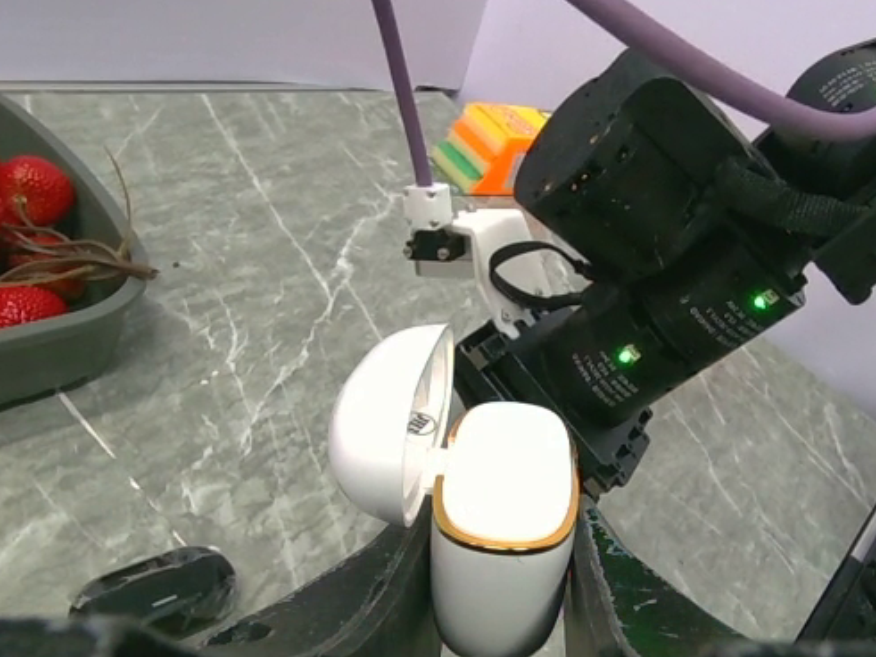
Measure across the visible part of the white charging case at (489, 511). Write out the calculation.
Actual span ≈ 5.3 cm
Opposite edges: (379, 345), (557, 612)
Span in the image = √((557 - 379)² + (612 - 345)²) = 321 px
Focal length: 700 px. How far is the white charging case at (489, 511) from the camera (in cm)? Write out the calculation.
Distance = focal length · actual span / span in the image = 700 · 5.3 / 321 = 11.6 cm
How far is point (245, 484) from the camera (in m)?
0.381
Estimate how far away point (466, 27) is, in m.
0.880
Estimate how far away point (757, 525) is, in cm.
52.0
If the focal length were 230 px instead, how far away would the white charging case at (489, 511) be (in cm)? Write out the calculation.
Distance = focal length · actual span / span in the image = 230 · 5.3 / 321 = 3.8 cm
